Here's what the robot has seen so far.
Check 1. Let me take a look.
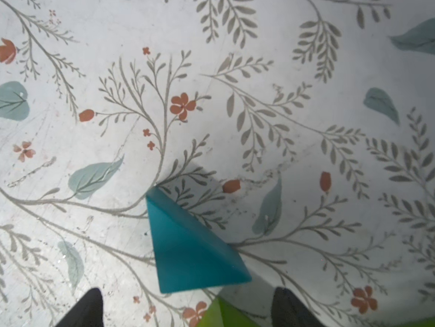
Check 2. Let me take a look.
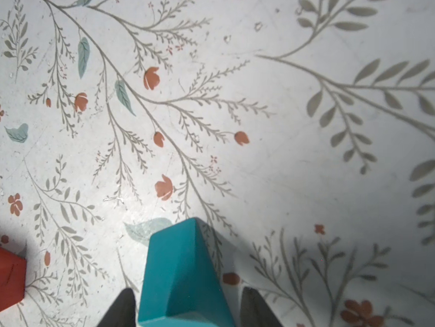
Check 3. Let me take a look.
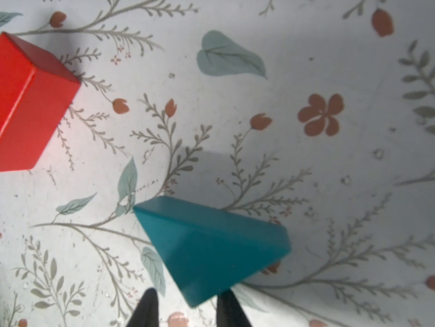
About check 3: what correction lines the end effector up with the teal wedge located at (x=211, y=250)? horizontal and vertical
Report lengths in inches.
0.3 inches right, then 1.0 inches up.
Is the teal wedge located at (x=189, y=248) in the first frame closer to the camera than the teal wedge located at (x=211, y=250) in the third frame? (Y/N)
N.
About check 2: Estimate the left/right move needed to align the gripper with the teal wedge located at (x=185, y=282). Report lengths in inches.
0.1 inches left.
